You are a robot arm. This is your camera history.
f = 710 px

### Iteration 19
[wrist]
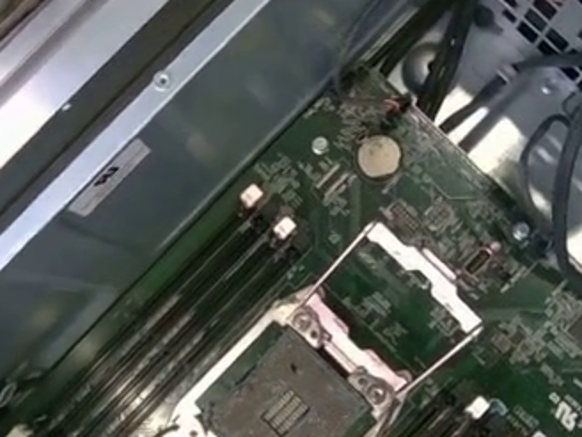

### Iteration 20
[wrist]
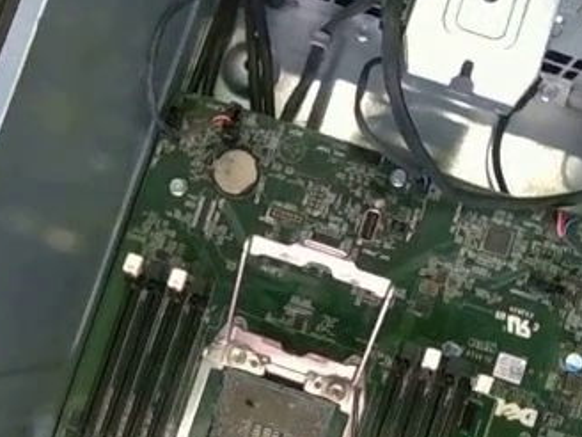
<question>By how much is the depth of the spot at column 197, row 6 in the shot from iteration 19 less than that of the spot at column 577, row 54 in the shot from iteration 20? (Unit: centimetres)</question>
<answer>11.9 centimeters</answer>
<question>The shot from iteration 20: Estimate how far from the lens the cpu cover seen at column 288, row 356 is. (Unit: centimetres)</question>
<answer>About 30.6 centimeters</answer>
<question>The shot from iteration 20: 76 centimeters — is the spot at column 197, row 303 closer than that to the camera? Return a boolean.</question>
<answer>True</answer>
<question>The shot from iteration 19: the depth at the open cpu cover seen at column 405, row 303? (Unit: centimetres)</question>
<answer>About 31.9 centimeters</answer>
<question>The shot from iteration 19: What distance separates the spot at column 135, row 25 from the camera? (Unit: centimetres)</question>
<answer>About 36.8 centimeters</answer>
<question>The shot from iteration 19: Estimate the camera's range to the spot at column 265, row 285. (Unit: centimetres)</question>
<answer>About 32.0 centimeters</answer>
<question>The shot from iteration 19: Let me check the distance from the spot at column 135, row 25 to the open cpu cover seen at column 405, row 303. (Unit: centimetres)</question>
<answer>About 19.5 centimeters</answer>
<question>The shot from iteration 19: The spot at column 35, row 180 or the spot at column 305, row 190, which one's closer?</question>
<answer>The spot at column 35, row 180</answer>
